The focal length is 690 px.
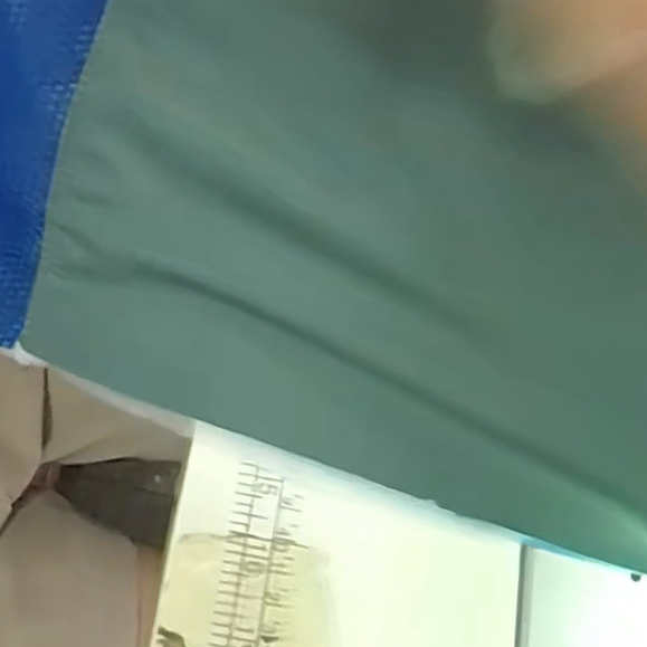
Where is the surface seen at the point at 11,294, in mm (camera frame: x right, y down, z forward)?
(-122, -11, 258)

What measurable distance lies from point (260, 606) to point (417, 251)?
0.420ft

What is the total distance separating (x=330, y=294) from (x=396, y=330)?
2.4cm

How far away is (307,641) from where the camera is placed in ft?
0.778

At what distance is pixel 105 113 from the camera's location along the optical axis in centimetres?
23.1

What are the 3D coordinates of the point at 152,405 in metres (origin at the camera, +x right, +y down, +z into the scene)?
(-0.063, 0.030, 0.248)

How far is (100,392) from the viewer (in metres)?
0.252

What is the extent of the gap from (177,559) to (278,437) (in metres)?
0.054

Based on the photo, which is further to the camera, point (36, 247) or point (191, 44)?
point (36, 247)

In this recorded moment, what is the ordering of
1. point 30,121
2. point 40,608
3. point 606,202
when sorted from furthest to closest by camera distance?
point 40,608
point 30,121
point 606,202

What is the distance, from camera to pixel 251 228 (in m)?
0.233

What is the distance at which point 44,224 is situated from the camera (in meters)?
0.249

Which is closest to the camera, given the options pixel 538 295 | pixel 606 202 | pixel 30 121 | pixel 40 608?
pixel 606 202

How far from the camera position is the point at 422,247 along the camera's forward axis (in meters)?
0.218

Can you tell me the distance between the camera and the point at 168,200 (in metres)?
0.236

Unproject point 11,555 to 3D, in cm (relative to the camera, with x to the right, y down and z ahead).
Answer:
(-18.3, 13.7, 39.0)

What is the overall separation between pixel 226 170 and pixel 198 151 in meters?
0.011

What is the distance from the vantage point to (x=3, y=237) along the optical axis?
253 mm

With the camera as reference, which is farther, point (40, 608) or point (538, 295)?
point (40, 608)

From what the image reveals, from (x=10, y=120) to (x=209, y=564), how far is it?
0.567 ft

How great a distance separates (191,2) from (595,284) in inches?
6.00

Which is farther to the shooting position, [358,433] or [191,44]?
[358,433]

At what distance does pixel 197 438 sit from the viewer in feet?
0.793
